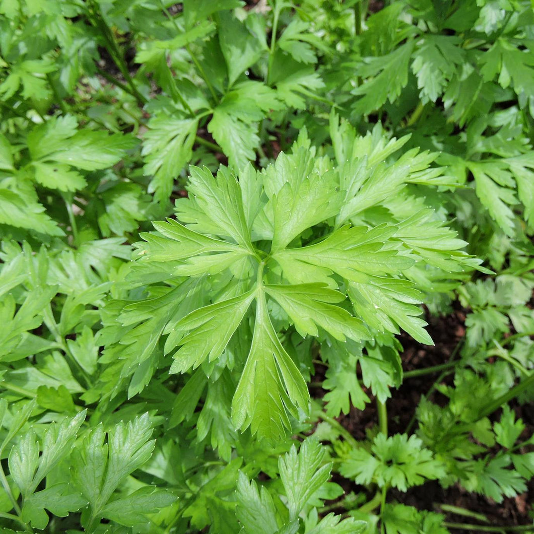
### In the real world, how long is the pointed leaflet @ (268,383)?
I'd guess 0.050 m.

### Determine whether the pointed leaflet @ (268,383) is narrower than 0.01 m. Reply YES or NO.
NO

